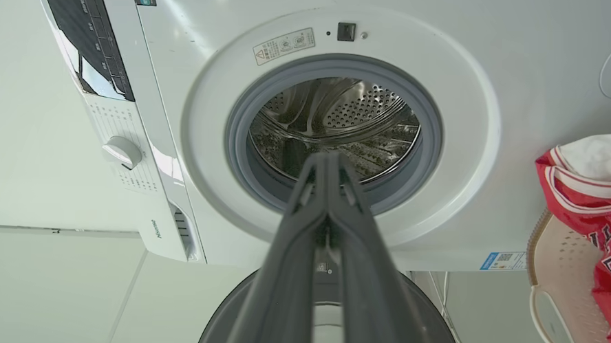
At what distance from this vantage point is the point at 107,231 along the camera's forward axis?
1606 mm

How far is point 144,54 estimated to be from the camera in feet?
1.372

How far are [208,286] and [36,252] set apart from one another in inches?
30.92

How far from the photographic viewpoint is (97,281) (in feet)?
4.704

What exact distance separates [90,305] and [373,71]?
1445mm

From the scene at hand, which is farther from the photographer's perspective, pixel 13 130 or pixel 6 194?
pixel 6 194

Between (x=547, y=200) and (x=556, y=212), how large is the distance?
2.2cm

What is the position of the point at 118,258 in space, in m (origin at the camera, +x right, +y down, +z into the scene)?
(-0.799, 0.368, 1.508)

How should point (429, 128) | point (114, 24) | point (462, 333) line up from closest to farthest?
point (114, 24) < point (429, 128) < point (462, 333)

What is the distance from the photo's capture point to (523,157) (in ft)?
1.675

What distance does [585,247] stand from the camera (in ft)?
1.769

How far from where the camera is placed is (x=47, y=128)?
1194 mm

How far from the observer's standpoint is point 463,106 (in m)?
0.472

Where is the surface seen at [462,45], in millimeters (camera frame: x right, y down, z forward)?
(189, -154, 392)

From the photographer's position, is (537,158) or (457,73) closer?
(457,73)

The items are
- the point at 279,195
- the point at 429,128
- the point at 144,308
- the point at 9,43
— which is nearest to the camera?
the point at 429,128

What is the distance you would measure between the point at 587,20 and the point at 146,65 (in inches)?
21.29

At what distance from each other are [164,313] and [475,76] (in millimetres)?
1348

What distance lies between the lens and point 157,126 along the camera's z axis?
495 millimetres

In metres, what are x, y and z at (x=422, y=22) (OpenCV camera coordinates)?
(0.135, -0.173, 0.375)

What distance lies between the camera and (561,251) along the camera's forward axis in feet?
1.798

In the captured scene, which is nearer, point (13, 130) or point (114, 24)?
point (114, 24)

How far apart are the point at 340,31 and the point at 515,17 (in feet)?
0.674
